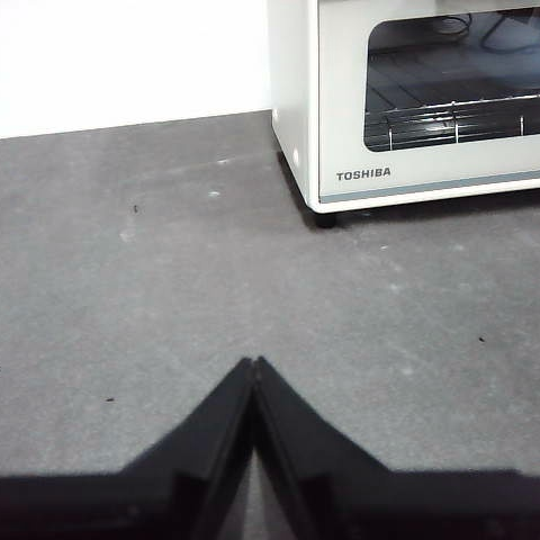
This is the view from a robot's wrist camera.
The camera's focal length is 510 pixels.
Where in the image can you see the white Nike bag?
Not found.
Moving forward 60 centimetres along where it's aimed, does the hand stay short of the oven seen at <437, 102>? Return a boolean.
False
